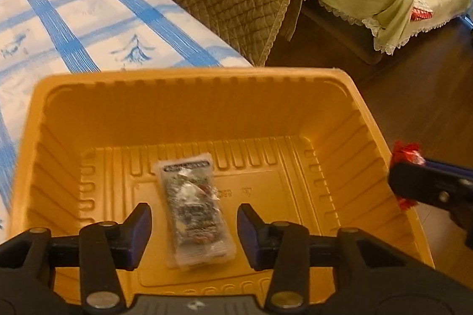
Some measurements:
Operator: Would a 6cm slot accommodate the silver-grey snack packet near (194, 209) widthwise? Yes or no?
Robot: yes
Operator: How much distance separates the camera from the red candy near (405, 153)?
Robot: approx. 14.9cm
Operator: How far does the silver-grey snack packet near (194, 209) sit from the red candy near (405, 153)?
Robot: approx. 14.6cm
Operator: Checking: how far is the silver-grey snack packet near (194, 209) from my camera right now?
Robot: approx. 22.1cm
